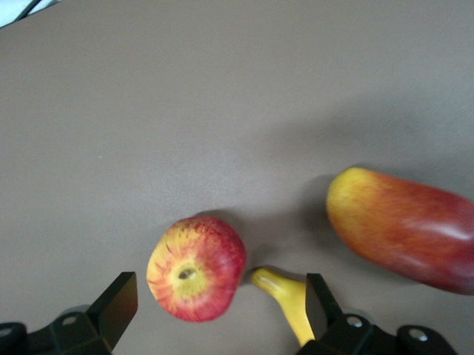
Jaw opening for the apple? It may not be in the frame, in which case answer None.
around 0.062 m
